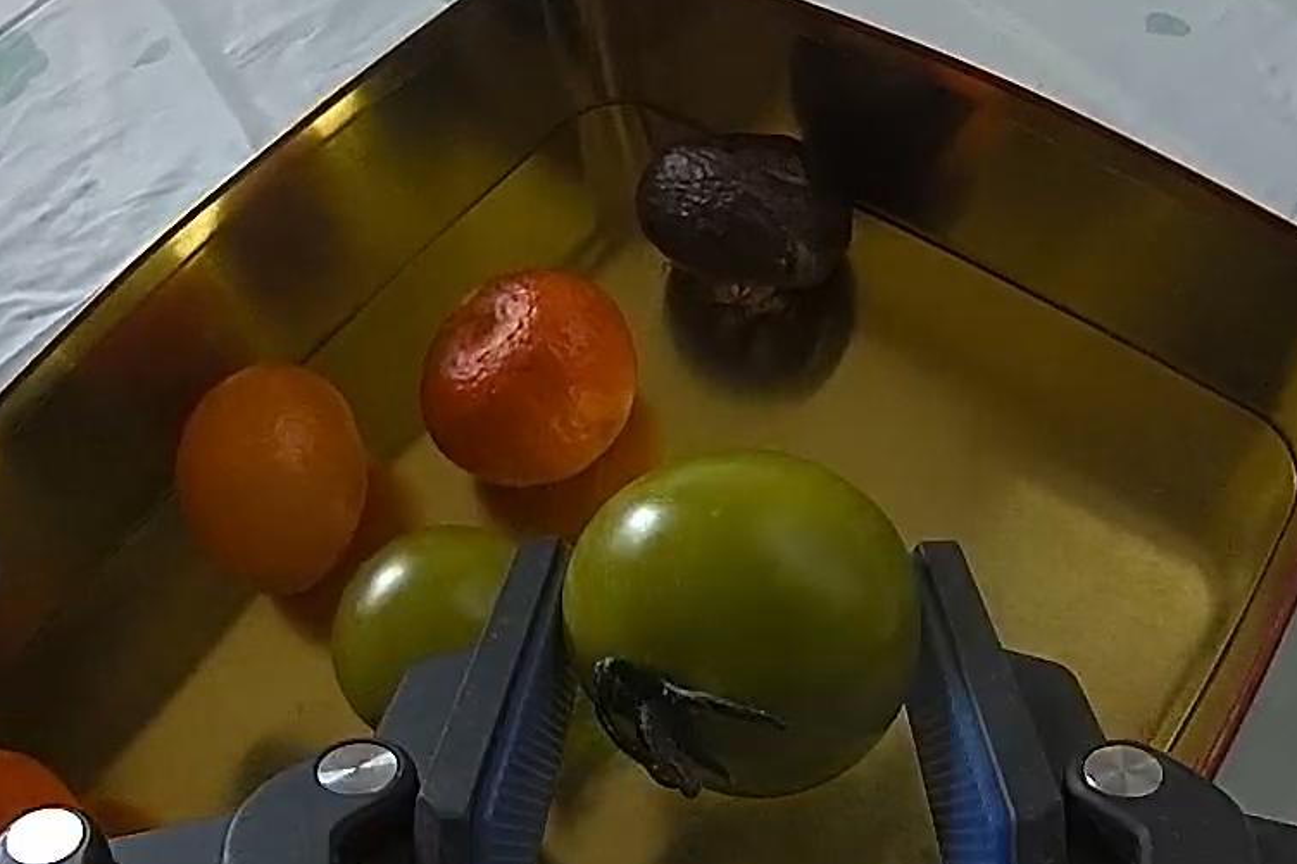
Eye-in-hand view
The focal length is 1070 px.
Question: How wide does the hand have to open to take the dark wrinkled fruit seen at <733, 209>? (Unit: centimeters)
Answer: 3.6cm

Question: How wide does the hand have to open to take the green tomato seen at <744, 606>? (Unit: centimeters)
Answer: 3.5cm

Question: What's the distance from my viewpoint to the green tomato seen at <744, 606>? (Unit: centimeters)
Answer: 9.7cm

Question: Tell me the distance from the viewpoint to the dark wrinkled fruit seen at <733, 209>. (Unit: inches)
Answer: 7.4in

